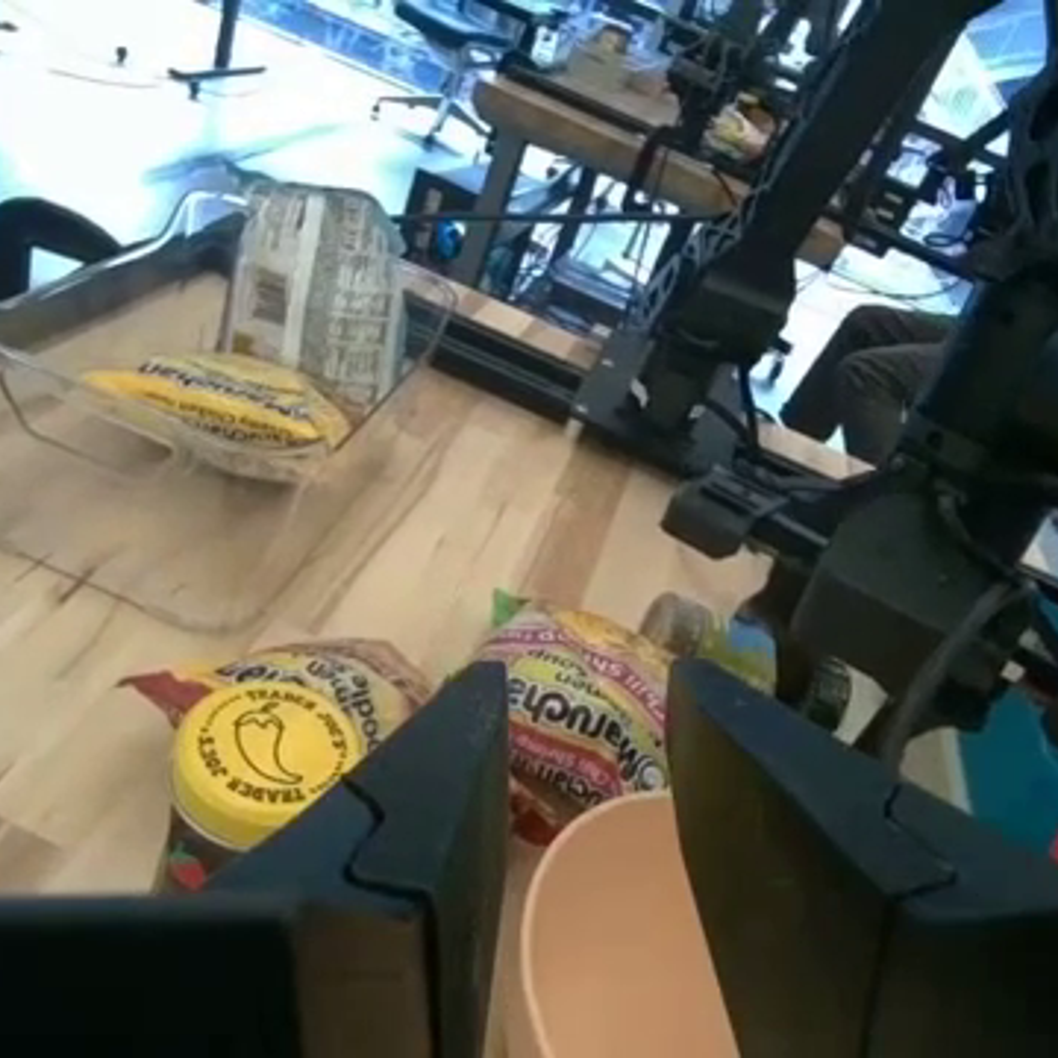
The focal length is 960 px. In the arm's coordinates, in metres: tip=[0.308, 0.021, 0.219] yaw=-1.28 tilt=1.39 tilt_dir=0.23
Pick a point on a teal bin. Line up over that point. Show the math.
Teal bin: pixel (1033, 783)
Going straight down, the gripper lands: below the image
Error right in the image ~ 0.310 m
Error up in the image ~ 0.248 m
Image right, in the arm's axes = (cos(yaw), sin(yaw)) = (cos(-1.28), sin(-1.28)) = (0.287, -0.958)
Image up, in the arm's axes = (-sin(yaw), cos(yaw)) = (0.958, 0.287)
Move = error right * image right + error up * image up = 0.310 * (0.287, -0.958) + 0.248 * (0.958, 0.287) = (0.327, -0.226) m
Target = tip + move = (0.308, 0.021) + (0.327, -0.226) = (0.635, -0.205) m
Length of the move = sqrt(0.327**2 + (-0.226)**2) = 0.397 m
Lined up before moving (within 0.02 m)? 0.397 >= 0.02, so no
